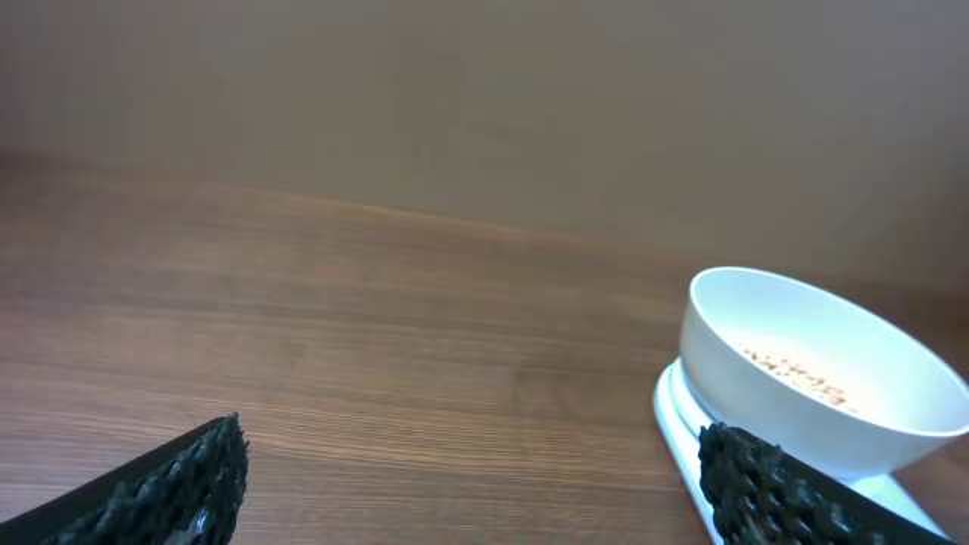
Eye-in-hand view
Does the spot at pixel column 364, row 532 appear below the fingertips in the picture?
yes
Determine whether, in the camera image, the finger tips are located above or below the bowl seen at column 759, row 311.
below
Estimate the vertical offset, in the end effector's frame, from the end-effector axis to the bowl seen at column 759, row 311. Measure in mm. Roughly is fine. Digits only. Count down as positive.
127
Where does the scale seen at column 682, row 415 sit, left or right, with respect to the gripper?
right
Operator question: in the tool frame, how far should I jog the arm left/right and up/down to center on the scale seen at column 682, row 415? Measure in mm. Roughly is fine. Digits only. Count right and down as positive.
135, 163
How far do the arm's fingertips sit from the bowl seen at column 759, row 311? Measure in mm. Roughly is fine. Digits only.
371
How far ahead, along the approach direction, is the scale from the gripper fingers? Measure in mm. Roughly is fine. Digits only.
188
